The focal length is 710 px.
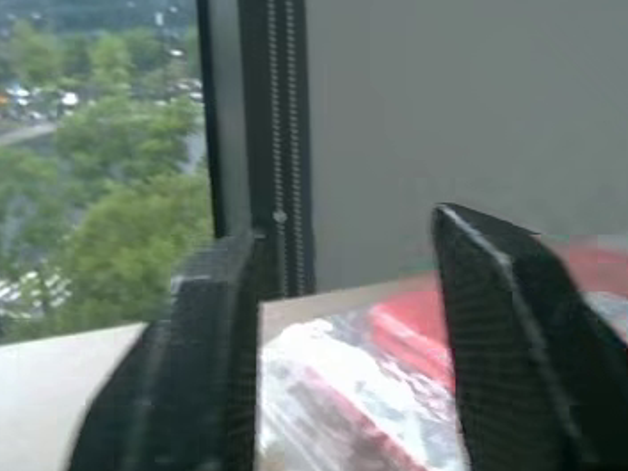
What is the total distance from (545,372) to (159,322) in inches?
1.49

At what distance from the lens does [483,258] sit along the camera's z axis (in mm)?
80

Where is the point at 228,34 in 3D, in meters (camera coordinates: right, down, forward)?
(-0.093, -0.220, 0.754)

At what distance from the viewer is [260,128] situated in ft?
2.537

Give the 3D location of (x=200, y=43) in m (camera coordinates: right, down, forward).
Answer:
(-0.137, -0.232, 0.833)

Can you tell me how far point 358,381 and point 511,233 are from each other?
24.0 centimetres

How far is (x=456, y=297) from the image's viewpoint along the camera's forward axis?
3.52 inches

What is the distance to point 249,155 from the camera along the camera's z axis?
2.571 ft

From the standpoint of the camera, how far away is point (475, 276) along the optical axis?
3.23 inches

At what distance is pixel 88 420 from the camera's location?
6.6cm

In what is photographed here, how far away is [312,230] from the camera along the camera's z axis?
0.812 m

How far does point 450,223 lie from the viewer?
9.2 cm

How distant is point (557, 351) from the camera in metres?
0.066

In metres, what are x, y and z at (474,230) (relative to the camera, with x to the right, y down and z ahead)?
(0.019, -0.001, 0.086)
